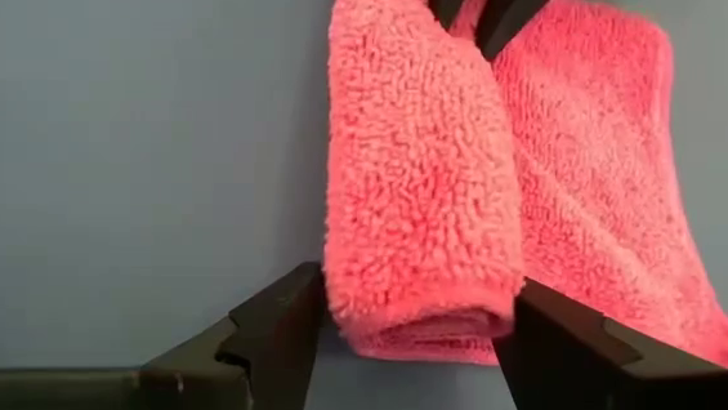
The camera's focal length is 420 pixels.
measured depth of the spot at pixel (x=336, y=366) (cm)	11.9
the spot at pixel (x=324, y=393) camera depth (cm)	11.5
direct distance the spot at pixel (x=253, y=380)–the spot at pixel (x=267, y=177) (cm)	8.4
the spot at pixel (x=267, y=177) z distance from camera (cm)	13.5
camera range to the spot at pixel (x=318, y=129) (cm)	14.7
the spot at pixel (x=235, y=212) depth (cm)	12.8
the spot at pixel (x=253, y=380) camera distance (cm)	6.0
